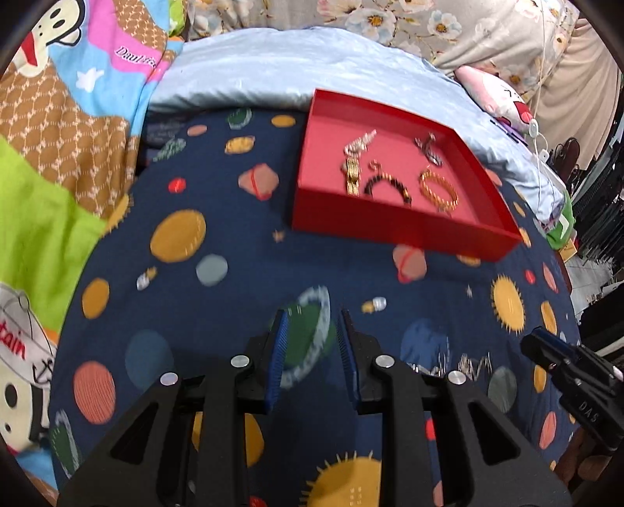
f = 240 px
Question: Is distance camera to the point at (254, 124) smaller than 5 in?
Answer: nope

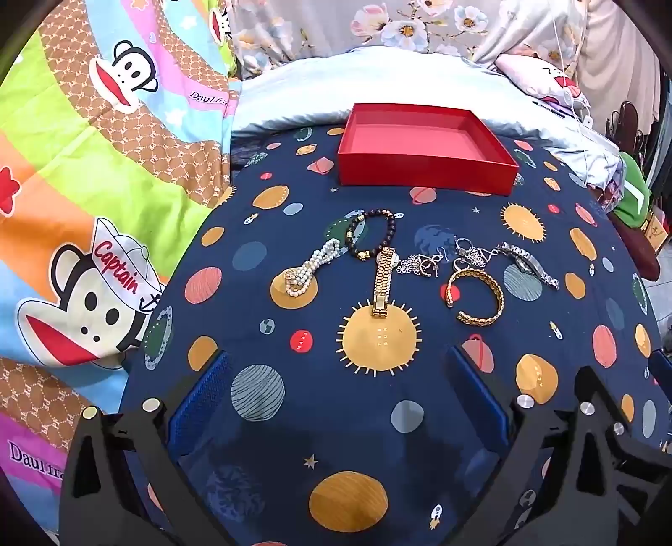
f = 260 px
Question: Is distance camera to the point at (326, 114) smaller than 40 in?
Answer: yep

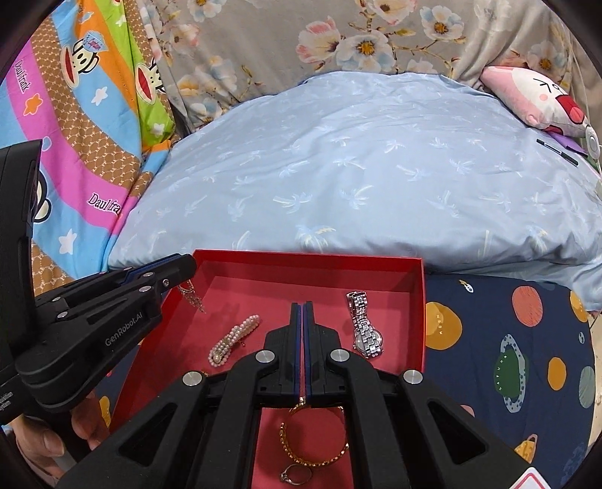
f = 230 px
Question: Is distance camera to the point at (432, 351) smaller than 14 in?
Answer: yep

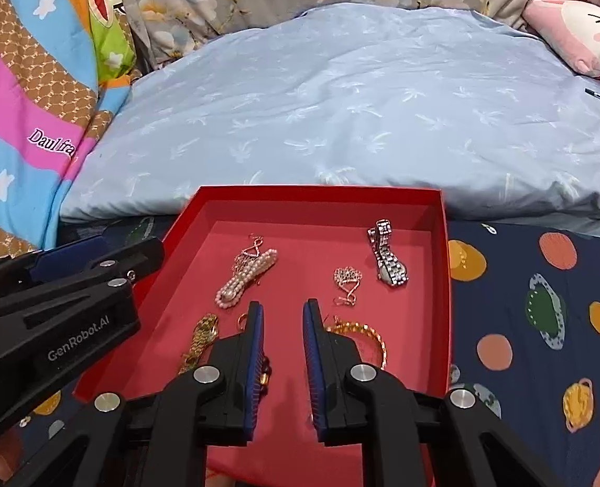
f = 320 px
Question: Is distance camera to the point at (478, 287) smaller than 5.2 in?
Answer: nope

